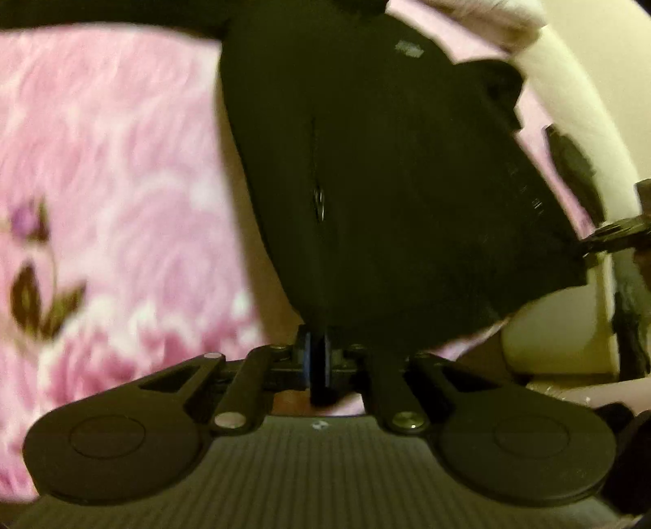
- Compared with the surface at 248,69, is the surface at 275,426 closer to the camera?
- Yes.
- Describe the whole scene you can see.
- A dark garment with a small zip pull and a pale logo lies spread over a pink floral blanket. Your black gripper fills the bottom of the view, and another dark tool reaches in from the right to the garment's edge. Pale, cream-coloured surfaces are visible along the right side.
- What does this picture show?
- It shows a black gripper at a dark garment spread out on a pink flowered blanket, with another dark tool at the garment's right edge.
- what depth is the surface at 406,315 at
Round it. Write numbers in words.
- Twenty-three centimetres.
- How much distance separates the camera from the pink flowered blanket located at 122,184? Round it. Write numbers in words.
- Seventeen centimetres.
- What's the distance from my viewpoint to the surface at 304,376? Round it. Write numbers in words.
- Ten centimetres.
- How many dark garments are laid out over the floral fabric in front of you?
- Just one.
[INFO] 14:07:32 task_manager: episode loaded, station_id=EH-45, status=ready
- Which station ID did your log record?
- EH-45
